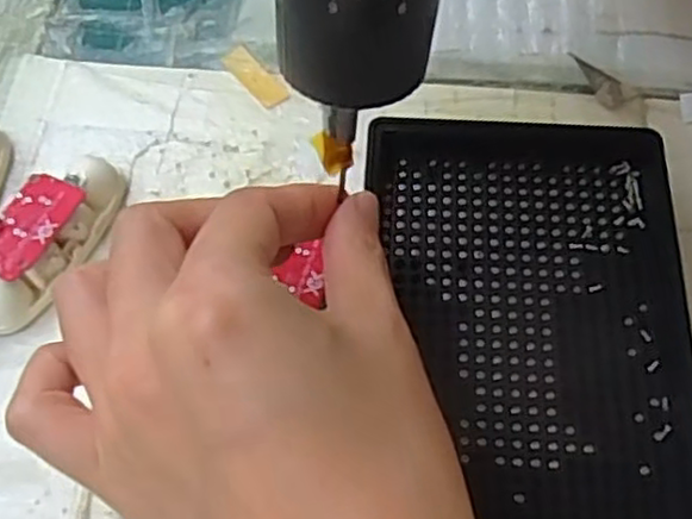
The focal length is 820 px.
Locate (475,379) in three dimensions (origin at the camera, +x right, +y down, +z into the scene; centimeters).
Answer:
(3.6, 3.3, 22.9)

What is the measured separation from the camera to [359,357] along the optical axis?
0.165 metres

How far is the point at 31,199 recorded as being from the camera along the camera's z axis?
251 mm

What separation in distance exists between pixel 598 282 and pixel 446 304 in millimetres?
45

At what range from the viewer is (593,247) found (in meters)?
0.246

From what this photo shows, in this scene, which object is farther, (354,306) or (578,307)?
(578,307)

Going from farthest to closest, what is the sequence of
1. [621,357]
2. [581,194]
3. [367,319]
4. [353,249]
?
[581,194]
[621,357]
[353,249]
[367,319]

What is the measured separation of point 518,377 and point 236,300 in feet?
0.339

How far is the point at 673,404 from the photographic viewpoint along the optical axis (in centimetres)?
22.3

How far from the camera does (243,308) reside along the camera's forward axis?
0.155 metres

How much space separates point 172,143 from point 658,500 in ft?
0.618

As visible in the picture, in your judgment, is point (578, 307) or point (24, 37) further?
point (24, 37)

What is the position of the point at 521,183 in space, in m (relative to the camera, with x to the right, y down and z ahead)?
(0.055, -0.024, 0.258)

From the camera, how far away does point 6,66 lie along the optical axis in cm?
29.9

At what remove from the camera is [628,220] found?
250 millimetres

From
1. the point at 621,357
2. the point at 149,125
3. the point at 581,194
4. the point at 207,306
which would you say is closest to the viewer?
the point at 207,306

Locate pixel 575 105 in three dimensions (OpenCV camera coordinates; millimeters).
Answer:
(82, -55, 290)

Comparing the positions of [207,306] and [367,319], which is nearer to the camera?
[207,306]

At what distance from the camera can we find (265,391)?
0.150 metres

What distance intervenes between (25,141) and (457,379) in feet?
0.566

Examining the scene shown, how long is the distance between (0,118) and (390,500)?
0.703ft

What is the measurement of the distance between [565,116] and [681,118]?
4.0cm

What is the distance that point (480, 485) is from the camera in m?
0.216
